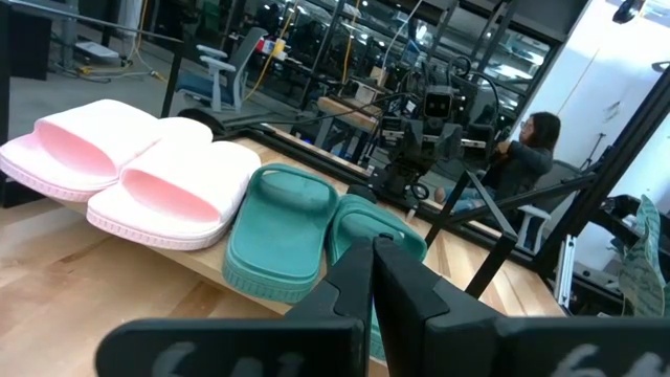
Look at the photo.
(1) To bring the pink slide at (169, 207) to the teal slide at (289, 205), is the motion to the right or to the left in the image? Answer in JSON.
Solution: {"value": "right"}
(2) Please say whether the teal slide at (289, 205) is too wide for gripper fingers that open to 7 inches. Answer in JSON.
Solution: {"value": false}
